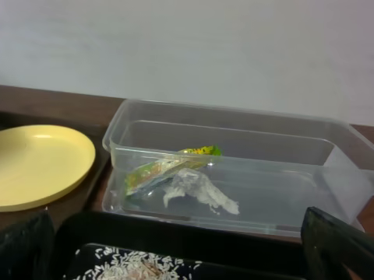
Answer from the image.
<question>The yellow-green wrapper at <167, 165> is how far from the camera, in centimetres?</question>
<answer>27.9 cm</answer>
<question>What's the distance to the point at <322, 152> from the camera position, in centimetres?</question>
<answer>38.4 cm</answer>
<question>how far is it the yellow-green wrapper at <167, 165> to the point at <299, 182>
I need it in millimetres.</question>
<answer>145 mm</answer>
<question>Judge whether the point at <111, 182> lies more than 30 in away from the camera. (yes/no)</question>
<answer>no</answer>
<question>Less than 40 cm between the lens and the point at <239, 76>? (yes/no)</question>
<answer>no</answer>
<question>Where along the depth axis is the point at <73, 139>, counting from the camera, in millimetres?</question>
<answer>402 mm</answer>
